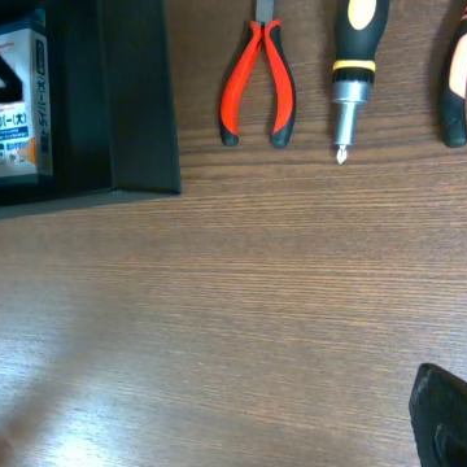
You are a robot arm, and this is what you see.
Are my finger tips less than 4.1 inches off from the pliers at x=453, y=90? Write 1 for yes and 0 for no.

0

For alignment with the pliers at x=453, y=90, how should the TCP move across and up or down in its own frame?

5.6 inches to the right, 1.8 inches up

